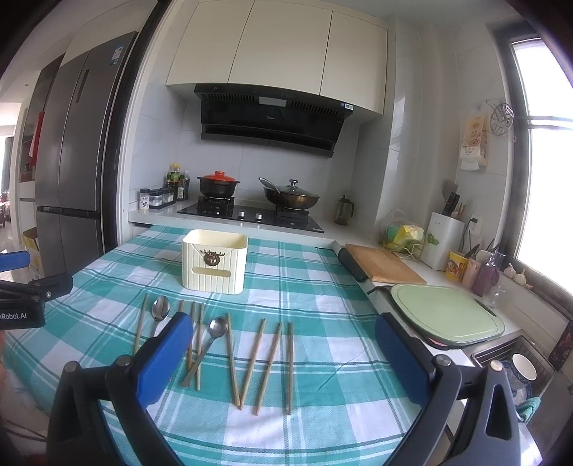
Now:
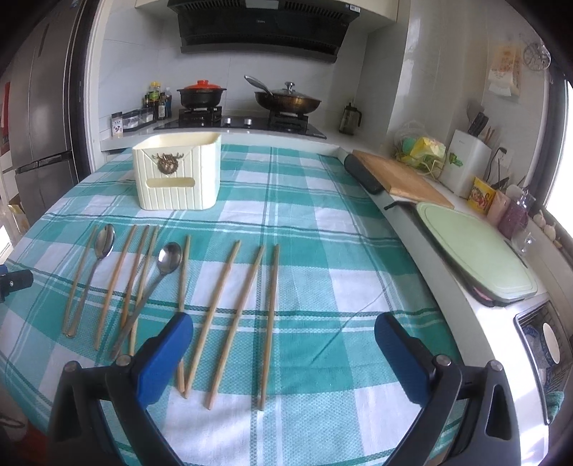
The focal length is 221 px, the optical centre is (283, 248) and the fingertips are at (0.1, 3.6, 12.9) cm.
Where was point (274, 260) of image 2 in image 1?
[290, 332]
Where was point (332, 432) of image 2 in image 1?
[334, 428]
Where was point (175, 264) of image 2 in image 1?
[223, 331]
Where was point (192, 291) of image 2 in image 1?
[237, 349]
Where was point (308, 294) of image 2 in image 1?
[313, 352]
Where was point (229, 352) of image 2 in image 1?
[266, 384]
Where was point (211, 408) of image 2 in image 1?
[258, 414]
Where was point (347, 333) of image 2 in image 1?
[340, 374]
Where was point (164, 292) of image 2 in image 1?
[217, 348]
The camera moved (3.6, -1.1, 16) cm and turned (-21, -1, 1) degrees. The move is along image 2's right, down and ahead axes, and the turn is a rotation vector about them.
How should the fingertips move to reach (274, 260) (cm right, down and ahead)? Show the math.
In image 1: (290, 332)
Lens distortion: small
Without the rotation = (290, 332) rotated by (21, 1, -1) degrees = (294, 247)
Parallax in x = 294 − 274 = 20 px
Pixels from centre = 294 − 283 = 11 px
Depth = (focal length × move right − pixels from centre × move ahead) / parallax = (221 × 3.6 − 11 × 16) / 20 = (795.6 − 176) / 20 = 619.6 / 20 = 31.0 cm
Right of the camera = (x − centre x) × depth / focal length = (274 − 283) × 31.0 / 221 = -1.3 cm
Down from the camera = (y − centre y) × depth / focal length = (260 − 248) × 31.0 / 221 = 1.7 cm
From the fingertips = (right, down, depth) − fingertips = (-1.3, 1.7, 31.0) − (0.1, 3.6, 12.9) = (-1.4, -1.9, 18.1) cm
Is that point where the fingertips would close? no
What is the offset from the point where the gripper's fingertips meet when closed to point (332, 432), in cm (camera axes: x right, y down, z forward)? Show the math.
In image 1: (334, 428)
Lens distortion: too large to triangulate
Depth ≈ 14.4 cm
Right of the camera ≈ 4.5 cm
Down from the camera ≈ 16.7 cm
From the fingertips = (right, down, depth) − fingertips = (4.5, 16.7, 14.4) − (0.1, 3.6, 12.9) = (4.4, 13.1, 1.5) cm
Is that point where the fingertips would close? no
